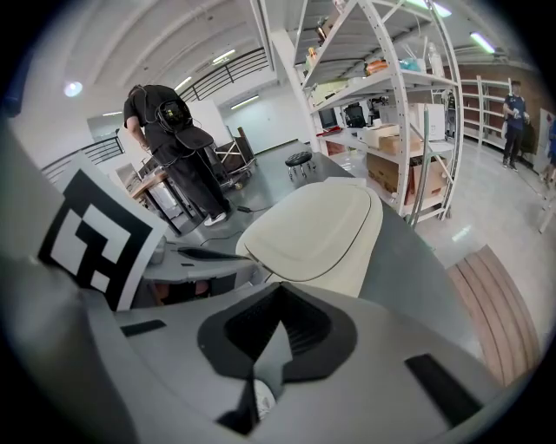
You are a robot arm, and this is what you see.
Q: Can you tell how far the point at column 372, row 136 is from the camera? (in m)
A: 0.600 m
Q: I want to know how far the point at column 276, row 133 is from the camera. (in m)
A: 4.726 m
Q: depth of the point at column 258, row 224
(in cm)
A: 27.0 cm
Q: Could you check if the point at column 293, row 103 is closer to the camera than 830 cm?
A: yes
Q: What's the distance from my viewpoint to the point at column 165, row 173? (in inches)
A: 41.0 in
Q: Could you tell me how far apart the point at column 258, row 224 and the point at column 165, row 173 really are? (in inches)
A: 55.9 in
